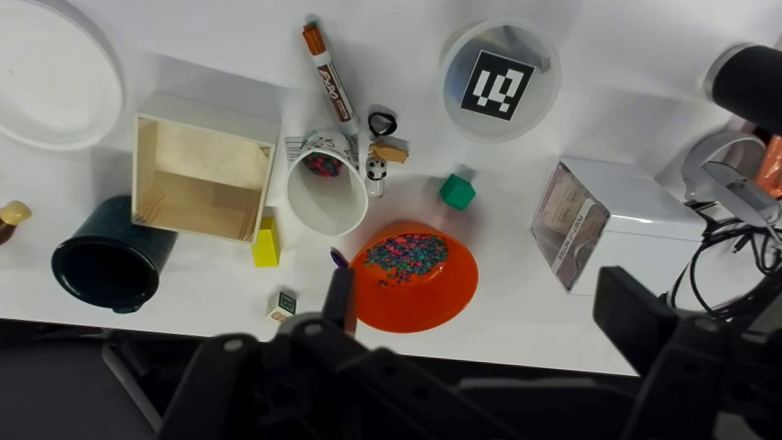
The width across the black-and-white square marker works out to 56 mm.
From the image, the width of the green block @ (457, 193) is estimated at 40 mm.
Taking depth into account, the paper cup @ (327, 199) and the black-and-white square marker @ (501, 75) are 227 mm apart.
